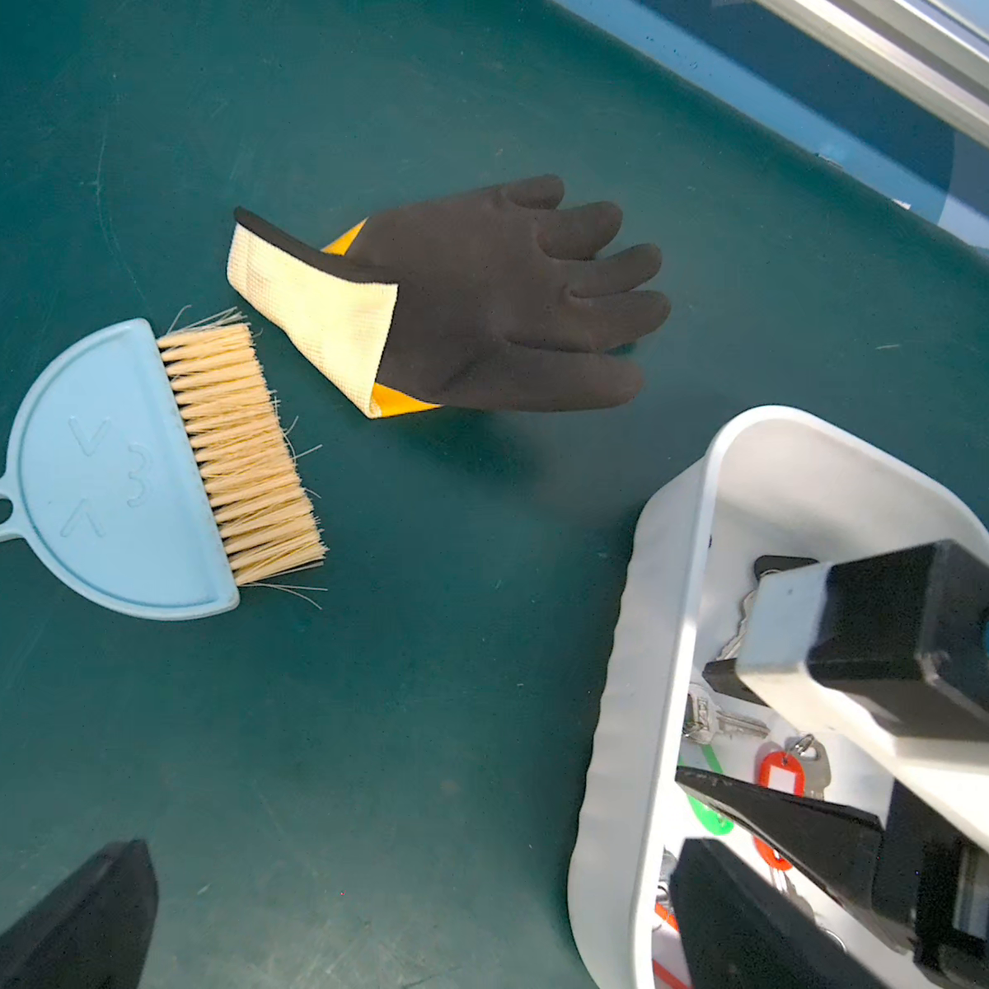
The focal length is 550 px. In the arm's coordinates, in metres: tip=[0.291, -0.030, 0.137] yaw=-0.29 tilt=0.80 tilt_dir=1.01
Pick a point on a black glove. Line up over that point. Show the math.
Black glove: pixel (504, 302)
Going straight down, the gripper lands at: (330, 765)
Gap right in the image: about 0.071 m
Gap up in the image: about 0.189 m
Image right, in the arm's axes = (cos(yaw), sin(yaw)) = (cos(-0.29), sin(-0.29)) = (0.958, -0.286)
Image up, in the arm's axes = (-sin(yaw), cos(yaw)) = (0.286, 0.958)
Move = gap right * image right + gap up * image up = 0.071 * (0.958, -0.286) + 0.189 * (0.286, 0.958) = (0.122, 0.161) m
Goal = tip + move = (0.291, -0.030) + (0.122, 0.161) = (0.413, 0.131) m
Distance to move = sqrt(0.122^2 + 0.161^2) = 0.202 m
Lined up already (within 0.02 m)? 0.202 >= 0.02, so no
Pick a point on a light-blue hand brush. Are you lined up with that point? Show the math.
Light-blue hand brush: pixel (128, 480)
Going straight down, the gripper lands at: (330, 765)
Gap right in the image: about -0.082 m
Gap up in the image: about 0.099 m
Image right, in the arm's axes = (cos(yaw), sin(yaw)) = (cos(-0.29), sin(-0.29)) = (0.958, -0.286)
Image up, in the arm's axes = (-sin(yaw), cos(yaw)) = (0.286, 0.958)
Move = gap right * image right + gap up * image up = -0.082 * (0.958, -0.286) + 0.099 * (0.286, 0.958) = (-0.050, 0.118) m
Goal = tip + move = (0.291, -0.030) + (-0.050, 0.118) = (0.241, 0.088) m
Distance to move = sqrt((-0.050)^2 + 0.118^2) = 0.128 m
Lined up (within 0.02 m)? 0.128 >= 0.02, so no
